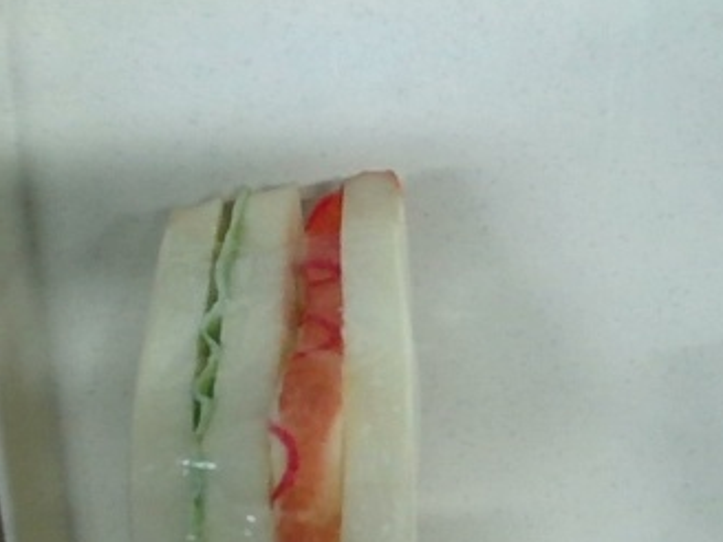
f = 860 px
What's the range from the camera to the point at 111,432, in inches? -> ~7.9 inches
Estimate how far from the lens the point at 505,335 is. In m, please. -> ~0.198 meters
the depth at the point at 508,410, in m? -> ~0.201 meters
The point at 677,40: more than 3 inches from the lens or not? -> Yes
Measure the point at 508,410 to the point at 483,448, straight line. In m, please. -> ~0.011 meters
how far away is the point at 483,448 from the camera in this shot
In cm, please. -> ~20.3 centimeters
